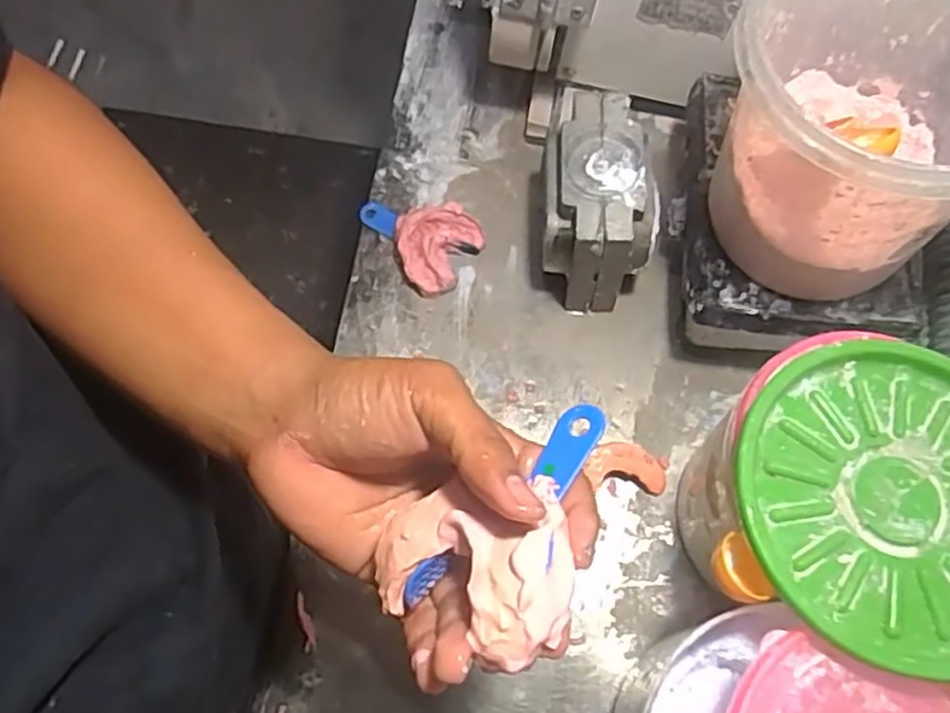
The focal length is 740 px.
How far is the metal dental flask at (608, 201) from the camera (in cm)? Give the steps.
Opposite edges: (604, 91), (599, 314)
Physical size: about 17.4 cm
Apparent size = sqrt((604 - 599)^2 + (314 - 91)^2) = 223 px
Distance = focal length * physical size / apparent size = 740 * 17.4 / 223 = 57.7 cm
